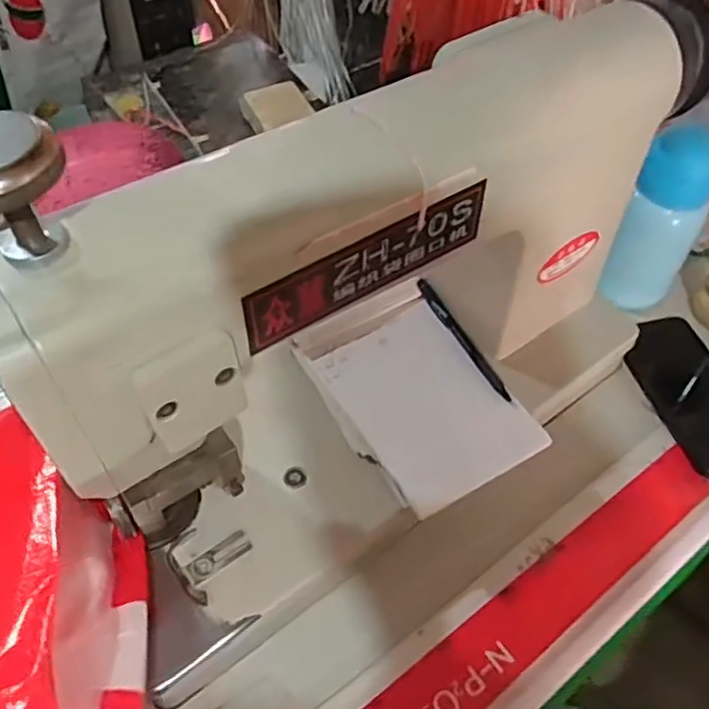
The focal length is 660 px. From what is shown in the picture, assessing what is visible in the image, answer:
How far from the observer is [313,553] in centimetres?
45.7

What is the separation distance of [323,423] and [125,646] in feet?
0.696

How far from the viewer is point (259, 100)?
4.309 feet

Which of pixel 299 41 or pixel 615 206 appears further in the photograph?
pixel 299 41

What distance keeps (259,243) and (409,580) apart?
0.551m

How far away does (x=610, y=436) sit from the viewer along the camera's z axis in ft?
1.900

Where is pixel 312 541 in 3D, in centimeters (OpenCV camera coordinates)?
(-2.9, 13.2, 46.1)

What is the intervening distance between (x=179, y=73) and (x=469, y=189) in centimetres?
130.4

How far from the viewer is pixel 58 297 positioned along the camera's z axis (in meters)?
0.279

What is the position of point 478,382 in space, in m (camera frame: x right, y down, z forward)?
(0.102, 0.023, 0.543)

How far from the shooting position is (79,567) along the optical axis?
0.408m

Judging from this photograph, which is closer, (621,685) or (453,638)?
(453,638)

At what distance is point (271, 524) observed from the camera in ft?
1.536

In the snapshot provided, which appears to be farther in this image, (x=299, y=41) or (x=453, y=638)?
(x=299, y=41)

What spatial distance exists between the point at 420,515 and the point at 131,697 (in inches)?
8.64

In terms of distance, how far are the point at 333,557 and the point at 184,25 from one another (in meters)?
1.450

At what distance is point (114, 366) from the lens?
29.4 cm

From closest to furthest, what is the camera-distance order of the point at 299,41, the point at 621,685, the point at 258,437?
the point at 258,437 → the point at 621,685 → the point at 299,41

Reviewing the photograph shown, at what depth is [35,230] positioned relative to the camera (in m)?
0.287

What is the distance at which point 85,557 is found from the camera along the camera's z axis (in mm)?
414

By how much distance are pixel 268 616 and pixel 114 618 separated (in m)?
0.099

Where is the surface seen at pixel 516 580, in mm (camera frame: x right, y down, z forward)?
(123, 172, 496)

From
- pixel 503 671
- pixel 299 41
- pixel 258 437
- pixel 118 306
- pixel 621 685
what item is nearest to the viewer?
pixel 118 306
